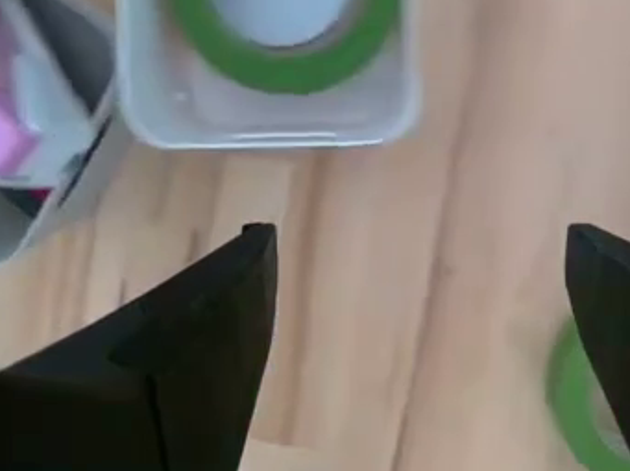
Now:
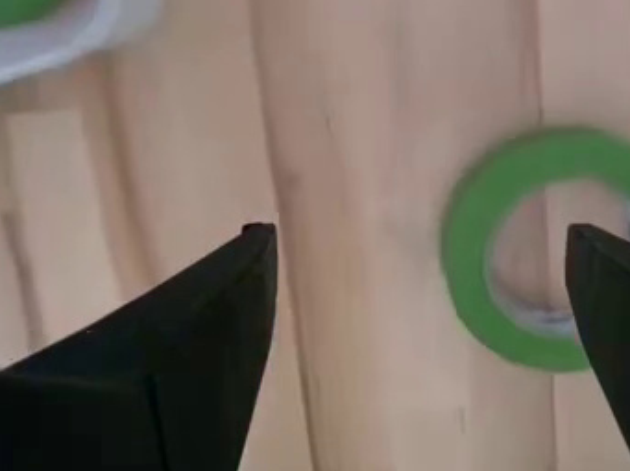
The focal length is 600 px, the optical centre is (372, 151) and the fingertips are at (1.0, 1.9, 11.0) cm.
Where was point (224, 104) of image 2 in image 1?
[412, 205]
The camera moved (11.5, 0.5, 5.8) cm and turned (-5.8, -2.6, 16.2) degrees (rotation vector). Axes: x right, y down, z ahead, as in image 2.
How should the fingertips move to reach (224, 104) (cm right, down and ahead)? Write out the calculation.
Same point in image 1: (412, 205)
Lens distortion: small
With the camera's turn undone = (412, 205) rotated by (5.8, 2.6, -16.2) degrees = (444, 128)
Shift in x = 444 - 224 = 220 px
Pixels from centre = 444 - 372 = 72 px
Depth = (focal length * move right - pixels from centre * move ahead) / shift = (600 * 11.5 - 72 * 5.8) / 220 = (6900 - 417.6) / 220 = 6482.4 / 220 = 29.5 cm
Right of the camera = (x - centre x) * depth / focal length = (224 - 372) * 29.5 / 600 = -7.3 cm
Down from the camera = (y - centre y) * depth / focal length = (104 - 151) * 29.5 / 600 = -2.3 cm
Offset = (right, down, depth) - fingertips = (-7.3, -2.3, 29.5) - (1.0, 1.9, 11.0) = (-8.3, -4.2, 18.5) cm
Between the fingers? no
